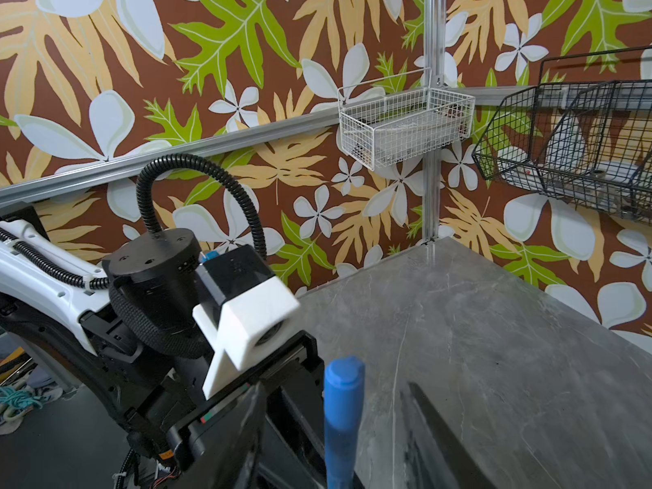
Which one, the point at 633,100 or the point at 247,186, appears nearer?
the point at 633,100

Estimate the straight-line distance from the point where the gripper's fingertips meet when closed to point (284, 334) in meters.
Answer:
0.049

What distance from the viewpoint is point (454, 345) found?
1.799 feet

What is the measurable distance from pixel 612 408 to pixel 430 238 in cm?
56.3

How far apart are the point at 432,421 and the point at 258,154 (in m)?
0.621

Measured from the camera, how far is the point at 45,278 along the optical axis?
273 mm

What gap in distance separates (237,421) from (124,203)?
2.056ft

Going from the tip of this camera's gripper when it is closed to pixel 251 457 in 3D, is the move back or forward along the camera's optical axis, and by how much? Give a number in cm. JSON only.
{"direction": "back", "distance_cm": 2.0}

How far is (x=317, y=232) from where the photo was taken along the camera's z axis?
76.7 centimetres

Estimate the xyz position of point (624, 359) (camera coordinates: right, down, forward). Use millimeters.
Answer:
(515, 185, 467)

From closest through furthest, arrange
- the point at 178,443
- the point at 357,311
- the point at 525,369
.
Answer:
the point at 178,443 < the point at 525,369 < the point at 357,311

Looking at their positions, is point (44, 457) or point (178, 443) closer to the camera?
point (178, 443)

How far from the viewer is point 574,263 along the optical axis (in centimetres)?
54.3

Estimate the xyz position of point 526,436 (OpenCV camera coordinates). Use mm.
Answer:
(298, 266, 405)

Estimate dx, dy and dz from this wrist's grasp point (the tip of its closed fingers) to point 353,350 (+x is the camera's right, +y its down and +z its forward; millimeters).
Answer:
(58, 160, 488)

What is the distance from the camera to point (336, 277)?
33.96 inches

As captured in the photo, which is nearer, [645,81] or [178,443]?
[178,443]

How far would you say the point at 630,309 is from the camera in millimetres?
480

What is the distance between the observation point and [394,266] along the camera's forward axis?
2.596 feet

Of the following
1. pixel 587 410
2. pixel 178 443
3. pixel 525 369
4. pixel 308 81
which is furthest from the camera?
pixel 308 81

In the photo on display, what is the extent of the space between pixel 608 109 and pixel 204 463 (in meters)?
0.604

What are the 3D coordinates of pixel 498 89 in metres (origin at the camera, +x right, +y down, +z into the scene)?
(0.348, -0.292, 0.548)

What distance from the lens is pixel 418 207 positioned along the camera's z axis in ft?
2.880

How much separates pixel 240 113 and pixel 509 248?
0.693 meters

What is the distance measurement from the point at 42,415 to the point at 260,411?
814mm

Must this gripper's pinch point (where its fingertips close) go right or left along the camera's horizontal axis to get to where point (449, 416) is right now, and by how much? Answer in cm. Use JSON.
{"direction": "right", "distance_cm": 20.1}

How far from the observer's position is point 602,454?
0.371 metres
